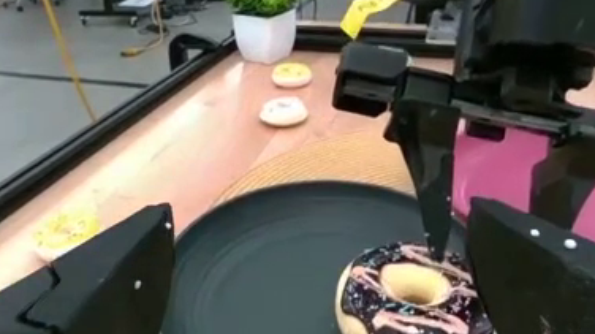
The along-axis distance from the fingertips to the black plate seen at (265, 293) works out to 154 mm.
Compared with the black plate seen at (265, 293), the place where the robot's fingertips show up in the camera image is higher.
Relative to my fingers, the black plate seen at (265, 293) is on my left.
